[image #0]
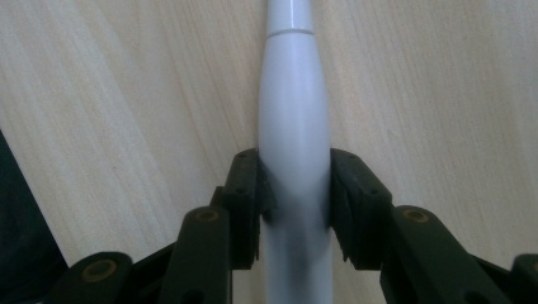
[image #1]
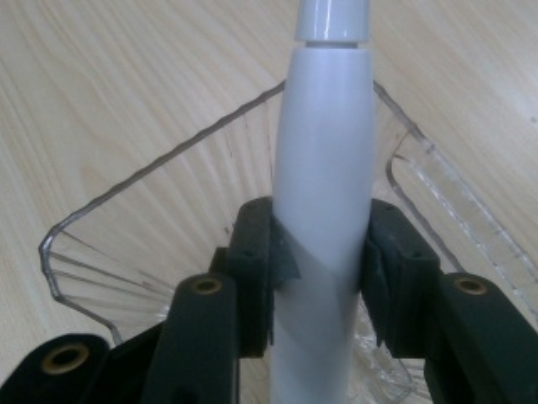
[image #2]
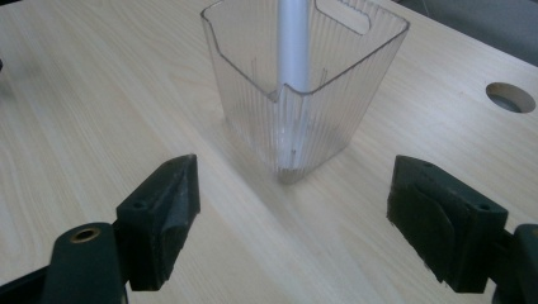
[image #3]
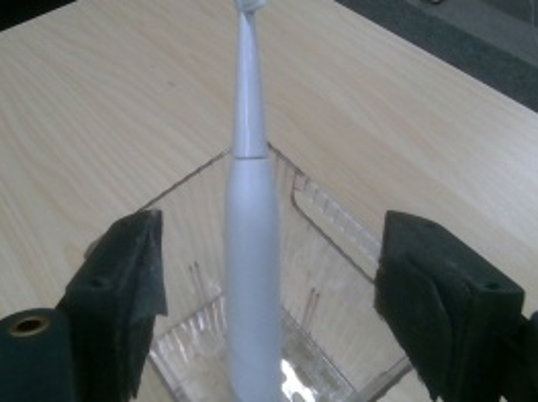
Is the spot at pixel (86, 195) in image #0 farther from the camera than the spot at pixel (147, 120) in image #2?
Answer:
nope
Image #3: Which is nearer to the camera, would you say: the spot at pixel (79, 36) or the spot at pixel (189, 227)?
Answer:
the spot at pixel (189, 227)
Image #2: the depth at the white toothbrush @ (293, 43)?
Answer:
20.0 cm
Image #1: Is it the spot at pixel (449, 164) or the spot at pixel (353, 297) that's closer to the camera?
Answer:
the spot at pixel (353, 297)
